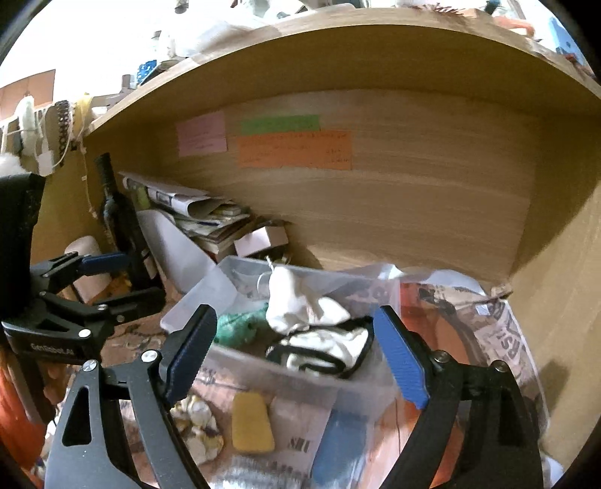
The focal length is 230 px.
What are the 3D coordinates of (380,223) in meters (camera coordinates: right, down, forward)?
(0.141, -0.042, 0.361)

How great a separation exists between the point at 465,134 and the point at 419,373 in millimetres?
338

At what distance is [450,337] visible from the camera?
268 millimetres

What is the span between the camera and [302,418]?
196mm

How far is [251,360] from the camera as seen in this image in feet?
0.63

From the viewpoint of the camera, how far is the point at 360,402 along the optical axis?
0.562 ft

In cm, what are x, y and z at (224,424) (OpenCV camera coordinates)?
(-7.4, 18.5, 18.5)

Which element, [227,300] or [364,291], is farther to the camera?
[227,300]

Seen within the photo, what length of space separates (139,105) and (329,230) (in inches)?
14.24

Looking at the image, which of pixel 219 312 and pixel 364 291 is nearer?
pixel 364 291

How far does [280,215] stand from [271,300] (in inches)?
7.77

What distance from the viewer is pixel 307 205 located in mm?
402

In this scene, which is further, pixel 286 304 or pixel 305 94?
pixel 305 94

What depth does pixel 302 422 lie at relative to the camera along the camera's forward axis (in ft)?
0.63

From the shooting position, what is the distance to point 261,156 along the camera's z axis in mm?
393

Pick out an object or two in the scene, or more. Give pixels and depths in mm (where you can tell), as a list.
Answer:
- green soft toy [234, 329]: 261 mm
- crumpled yellow-white cloth [199, 425]: 169 mm
- yellow sponge [251, 427]: 164 mm
- dark bottle [120, 218]: 311 mm
- clear plastic box [240, 361]

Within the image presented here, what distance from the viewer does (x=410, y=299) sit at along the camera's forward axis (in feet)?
1.20

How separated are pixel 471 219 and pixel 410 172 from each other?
0.413 feet
